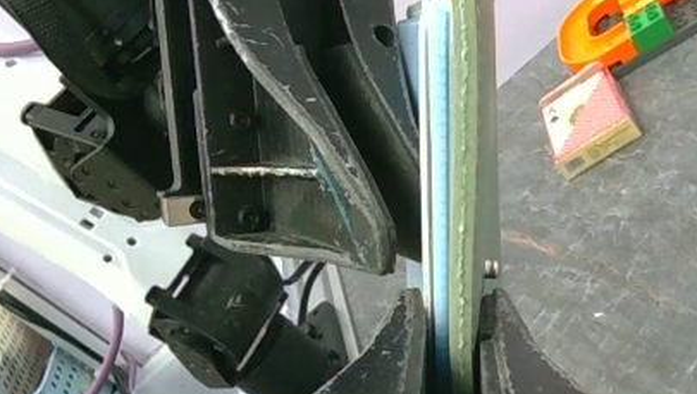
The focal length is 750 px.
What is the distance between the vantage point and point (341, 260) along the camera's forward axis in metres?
0.193

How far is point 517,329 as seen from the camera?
0.380 ft

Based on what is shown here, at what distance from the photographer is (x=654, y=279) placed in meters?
0.417

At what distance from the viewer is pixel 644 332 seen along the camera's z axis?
1.293 feet

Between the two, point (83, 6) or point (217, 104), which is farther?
point (83, 6)

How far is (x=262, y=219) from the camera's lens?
0.754 feet

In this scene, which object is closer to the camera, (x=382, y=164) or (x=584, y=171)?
(x=382, y=164)

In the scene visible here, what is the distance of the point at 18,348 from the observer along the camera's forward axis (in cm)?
86.7

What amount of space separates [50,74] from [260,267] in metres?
0.197

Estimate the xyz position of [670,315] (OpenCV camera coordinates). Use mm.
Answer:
(178, 66, 389)

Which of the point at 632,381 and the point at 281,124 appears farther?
the point at 632,381

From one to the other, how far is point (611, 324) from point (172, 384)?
1.749 ft

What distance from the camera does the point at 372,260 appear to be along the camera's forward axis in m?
0.181

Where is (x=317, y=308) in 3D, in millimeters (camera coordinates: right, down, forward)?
(-25, 102, 684)

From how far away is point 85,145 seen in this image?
36.0cm

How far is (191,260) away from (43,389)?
0.402 meters

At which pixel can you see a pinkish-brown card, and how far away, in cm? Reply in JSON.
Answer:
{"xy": [587, 119], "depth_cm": 55.3}

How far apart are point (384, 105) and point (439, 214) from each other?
0.106m
